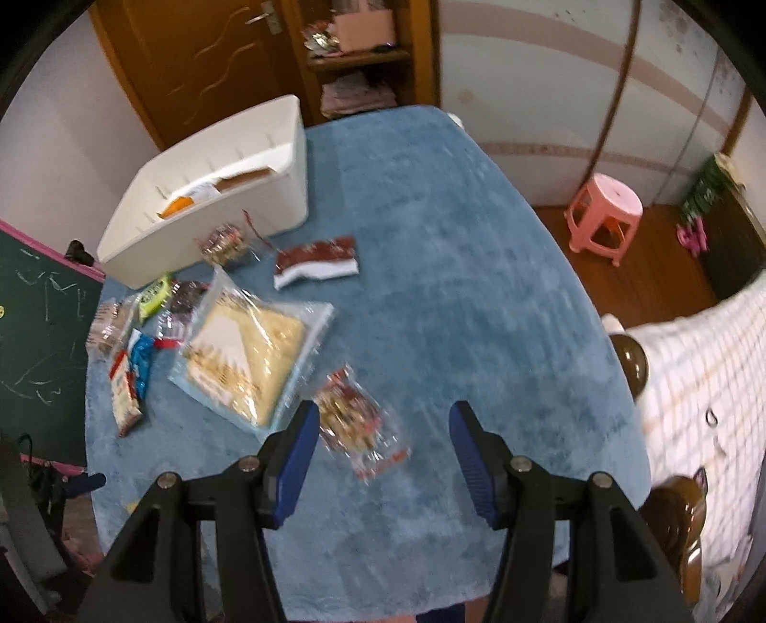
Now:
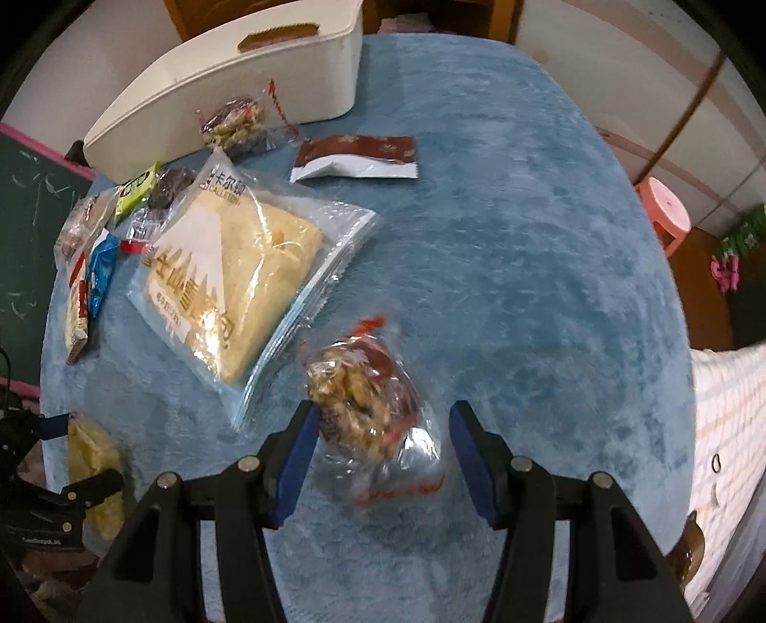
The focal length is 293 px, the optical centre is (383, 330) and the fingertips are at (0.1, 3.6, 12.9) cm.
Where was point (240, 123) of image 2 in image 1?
[230, 246]
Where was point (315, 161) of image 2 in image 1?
[289, 270]
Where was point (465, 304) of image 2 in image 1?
[399, 351]
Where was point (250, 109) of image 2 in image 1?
[235, 234]
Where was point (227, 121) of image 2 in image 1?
[220, 245]
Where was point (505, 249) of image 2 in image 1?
[424, 307]
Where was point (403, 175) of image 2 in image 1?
[349, 271]
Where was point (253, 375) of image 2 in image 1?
[274, 419]
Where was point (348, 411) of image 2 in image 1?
[339, 420]
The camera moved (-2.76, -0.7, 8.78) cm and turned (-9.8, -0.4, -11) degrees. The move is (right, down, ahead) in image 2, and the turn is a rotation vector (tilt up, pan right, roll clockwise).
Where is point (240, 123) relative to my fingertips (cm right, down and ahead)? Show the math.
Same point in image 1: (230, 246)
Lens distortion: too large to triangulate
Depth ≈ 15.5 cm
Right of the camera ≈ -10.5 cm
Down from the camera ≈ -15.1 cm
From the fingertips = (right, down, depth) − fingertips = (-10.5, -15.1, 15.5) − (0.1, 3.6, 12.9) = (-10.6, -18.7, 2.6) cm
Between the fingers? no
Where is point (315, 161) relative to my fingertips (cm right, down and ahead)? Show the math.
Same point in image 1: (289, 270)
Lens distortion: too large to triangulate
Depth ≈ 16.5 cm
Right of the camera ≈ -4.4 cm
Down from the camera ≈ -11.0 cm
From the fingertips = (right, down, depth) − fingertips = (-4.4, -11.0, 16.5) − (0.1, 3.6, 12.9) = (-4.5, -14.6, 3.6) cm
Between the fingers? no
